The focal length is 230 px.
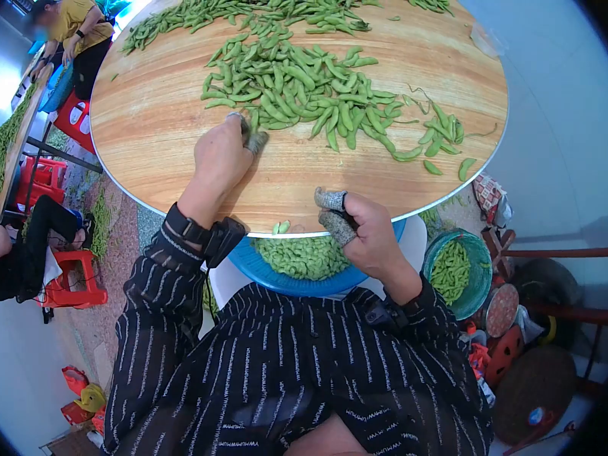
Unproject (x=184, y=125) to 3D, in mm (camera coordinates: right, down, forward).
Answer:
(-197, -169, 323)

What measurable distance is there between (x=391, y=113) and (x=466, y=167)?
0.145 m

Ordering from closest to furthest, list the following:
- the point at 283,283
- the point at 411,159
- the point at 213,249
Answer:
1. the point at 213,249
2. the point at 411,159
3. the point at 283,283

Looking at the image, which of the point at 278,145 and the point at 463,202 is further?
the point at 463,202

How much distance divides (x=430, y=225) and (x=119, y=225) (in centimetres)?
176.5

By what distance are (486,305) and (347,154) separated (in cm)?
95.1

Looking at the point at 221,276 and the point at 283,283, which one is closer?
the point at 283,283

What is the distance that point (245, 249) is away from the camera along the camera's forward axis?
0.493 meters

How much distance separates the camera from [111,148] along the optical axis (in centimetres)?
33.0

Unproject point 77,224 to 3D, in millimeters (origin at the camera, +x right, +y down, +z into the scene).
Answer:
(-1565, 2, 1039)

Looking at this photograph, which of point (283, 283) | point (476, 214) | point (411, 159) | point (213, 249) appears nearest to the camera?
point (213, 249)

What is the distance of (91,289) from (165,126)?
1431 mm

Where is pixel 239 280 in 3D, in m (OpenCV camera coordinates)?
(-0.142, 0.119, 0.498)

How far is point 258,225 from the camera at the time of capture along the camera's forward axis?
0.305 m

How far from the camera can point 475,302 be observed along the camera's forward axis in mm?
663

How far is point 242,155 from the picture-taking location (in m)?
0.266

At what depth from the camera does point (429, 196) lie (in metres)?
0.301

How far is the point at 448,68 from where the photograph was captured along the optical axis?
317 mm

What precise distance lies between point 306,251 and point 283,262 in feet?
0.182

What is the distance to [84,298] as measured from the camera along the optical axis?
96.9 cm

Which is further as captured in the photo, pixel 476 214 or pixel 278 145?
pixel 476 214

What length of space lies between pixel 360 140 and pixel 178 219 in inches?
10.38

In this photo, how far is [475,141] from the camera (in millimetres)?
300
